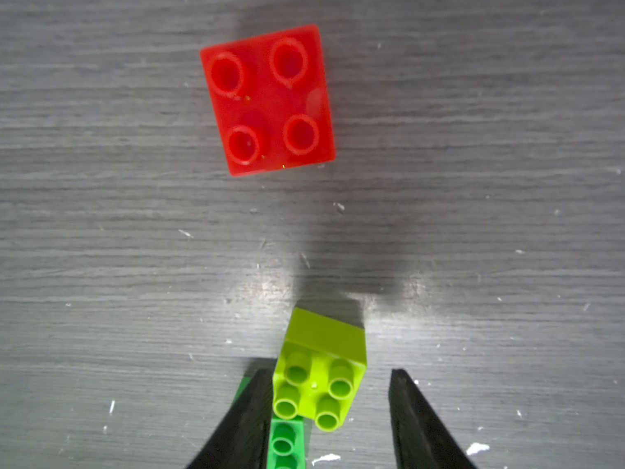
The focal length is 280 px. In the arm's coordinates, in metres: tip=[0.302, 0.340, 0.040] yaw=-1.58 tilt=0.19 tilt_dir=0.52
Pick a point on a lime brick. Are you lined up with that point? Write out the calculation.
Lime brick: pixel (320, 382)
Where the gripper would land: (342, 369)
Offset right in the picture ≈ -0.008 m
Offset up in the picture ≈ -0.006 m
Picture right, in the arm's axes = (cos(yaw), sin(yaw)) = (cos(-1.58), sin(-1.58)) = (-0.009, -1.000)
Picture up, in the arm's axes = (-sin(yaw), cos(yaw)) = (1.000, -0.009)
Move = offset right × picture right + offset up × picture up = -0.008 × (-0.009, -1.000) + (-0.006) × (1.000, -0.009) = (-0.006, 0.008) m
Target = tip + move = (0.302, 0.340) + (-0.006, 0.008) = (0.296, 0.348) m
Distance to move = √((-0.006)² + 0.008²) = 0.010 m
Lined up (within 0.02 m)? 0.010 < 0.02, so yes
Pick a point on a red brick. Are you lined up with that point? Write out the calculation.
Red brick: pixel (268, 100)
Where the gripper would land: (342, 369)
Offset right in the picture ≈ -0.021 m
Offset up in the picture ≈ 0.084 m
Picture right, in the arm's axes = (cos(yaw), sin(yaw)) = (cos(-1.58), sin(-1.58)) = (-0.009, -1.000)
Picture up, in the arm's axes = (-sin(yaw), cos(yaw)) = (1.000, -0.009)
Move = offset right × picture right + offset up × picture up = -0.021 × (-0.009, -1.000) + 0.084 × (1.000, -0.009) = (0.084, 0.020) m
Target = tip + move = (0.302, 0.340) + (0.084, 0.020) = (0.386, 0.360) m
Distance to move = √(0.084² + 0.020²) = 0.086 m
Lined up (within 0.02 m)? 0.086 ≥ 0.02, so no
